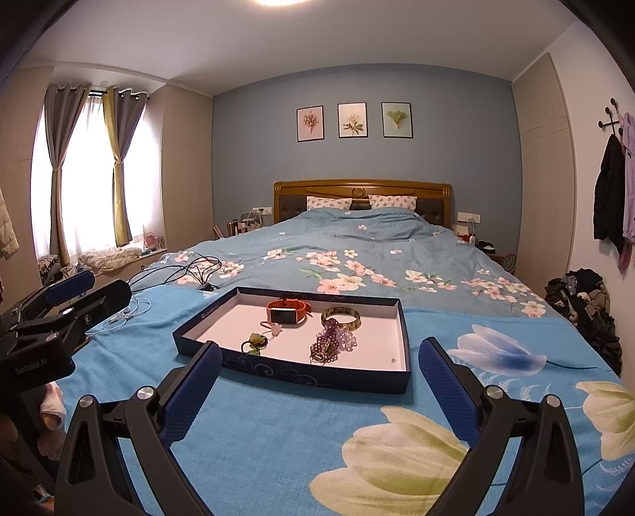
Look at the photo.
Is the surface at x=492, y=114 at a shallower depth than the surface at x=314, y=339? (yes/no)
No
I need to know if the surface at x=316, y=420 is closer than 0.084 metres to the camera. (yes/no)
No
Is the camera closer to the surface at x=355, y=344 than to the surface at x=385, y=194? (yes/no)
Yes
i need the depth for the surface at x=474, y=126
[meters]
1.72 metres
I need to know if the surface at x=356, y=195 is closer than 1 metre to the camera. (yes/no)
No
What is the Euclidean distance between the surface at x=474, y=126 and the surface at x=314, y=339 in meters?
2.62 metres
